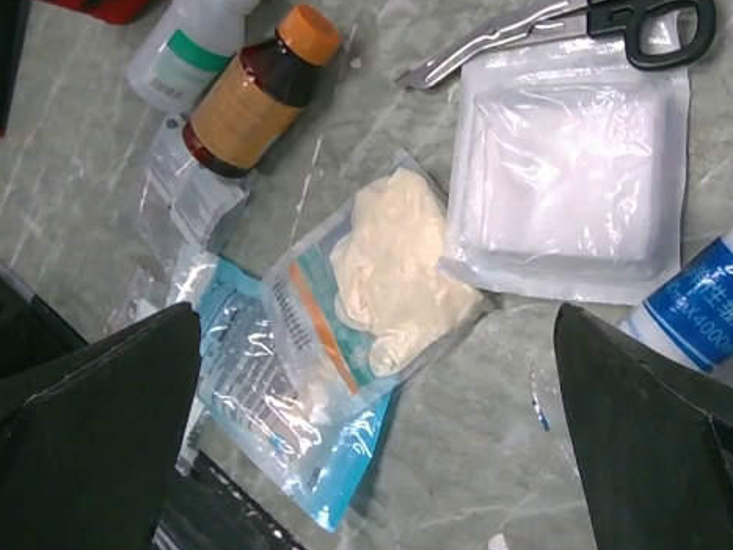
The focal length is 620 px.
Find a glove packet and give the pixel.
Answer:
[380, 275]

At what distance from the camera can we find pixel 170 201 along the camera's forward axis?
40.3cm

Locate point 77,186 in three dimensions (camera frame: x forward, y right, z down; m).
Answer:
(0.505, -0.233, -0.072)

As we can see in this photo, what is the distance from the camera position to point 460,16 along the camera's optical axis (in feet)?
0.93

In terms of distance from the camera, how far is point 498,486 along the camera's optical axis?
10.72 inches

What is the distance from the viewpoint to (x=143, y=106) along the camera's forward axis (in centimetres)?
44.8

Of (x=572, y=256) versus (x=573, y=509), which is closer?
(x=572, y=256)

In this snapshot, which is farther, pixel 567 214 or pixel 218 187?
pixel 218 187

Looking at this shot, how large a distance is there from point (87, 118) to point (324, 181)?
0.877 feet

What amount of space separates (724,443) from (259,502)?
33.3 centimetres

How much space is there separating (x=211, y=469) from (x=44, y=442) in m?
0.33

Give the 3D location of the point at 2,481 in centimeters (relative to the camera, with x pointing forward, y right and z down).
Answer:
(7.9, -4.4, 2.5)

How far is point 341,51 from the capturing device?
33.0 cm

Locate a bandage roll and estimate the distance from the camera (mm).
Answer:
(716, 291), 191 mm

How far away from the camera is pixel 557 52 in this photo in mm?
252

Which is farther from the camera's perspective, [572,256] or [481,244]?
[481,244]

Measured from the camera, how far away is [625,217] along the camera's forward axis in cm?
21.8

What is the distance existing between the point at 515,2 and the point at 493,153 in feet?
0.24

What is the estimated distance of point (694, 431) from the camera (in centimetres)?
7.8
